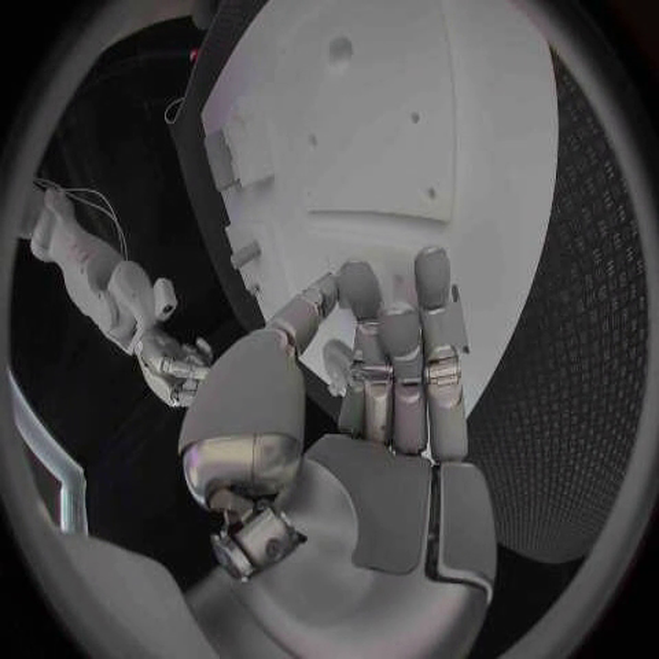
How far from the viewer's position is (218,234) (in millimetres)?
368

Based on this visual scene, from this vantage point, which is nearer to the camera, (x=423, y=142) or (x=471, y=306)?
(x=423, y=142)

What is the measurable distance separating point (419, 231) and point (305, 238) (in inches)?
4.11

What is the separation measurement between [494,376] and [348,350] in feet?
0.465

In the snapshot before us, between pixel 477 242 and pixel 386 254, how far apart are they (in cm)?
5.5

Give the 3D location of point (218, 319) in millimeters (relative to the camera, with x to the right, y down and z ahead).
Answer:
(-954, -69, 1402)

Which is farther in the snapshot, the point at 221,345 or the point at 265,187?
the point at 221,345

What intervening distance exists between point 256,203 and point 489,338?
0.818ft

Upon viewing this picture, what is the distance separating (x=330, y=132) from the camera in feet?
0.298

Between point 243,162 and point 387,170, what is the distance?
0.511 feet

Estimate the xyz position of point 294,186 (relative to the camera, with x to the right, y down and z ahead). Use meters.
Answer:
(-0.033, -0.098, 0.140)

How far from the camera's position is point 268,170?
14.4 centimetres

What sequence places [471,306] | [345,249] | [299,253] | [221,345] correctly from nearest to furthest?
[471,306] → [345,249] → [299,253] → [221,345]

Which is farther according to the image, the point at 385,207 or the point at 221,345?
the point at 221,345

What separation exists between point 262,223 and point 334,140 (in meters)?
0.133

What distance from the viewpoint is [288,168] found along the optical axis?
134 millimetres

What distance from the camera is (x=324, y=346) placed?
8.89 inches

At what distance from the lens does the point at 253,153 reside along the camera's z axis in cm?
14.0

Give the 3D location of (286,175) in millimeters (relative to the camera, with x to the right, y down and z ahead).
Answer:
(-41, -108, 140)

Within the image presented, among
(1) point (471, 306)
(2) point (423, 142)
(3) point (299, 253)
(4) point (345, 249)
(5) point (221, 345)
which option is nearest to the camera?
(2) point (423, 142)

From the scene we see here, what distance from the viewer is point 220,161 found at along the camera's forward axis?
158mm

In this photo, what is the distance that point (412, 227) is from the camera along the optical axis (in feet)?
0.323

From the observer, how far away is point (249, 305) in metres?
0.468
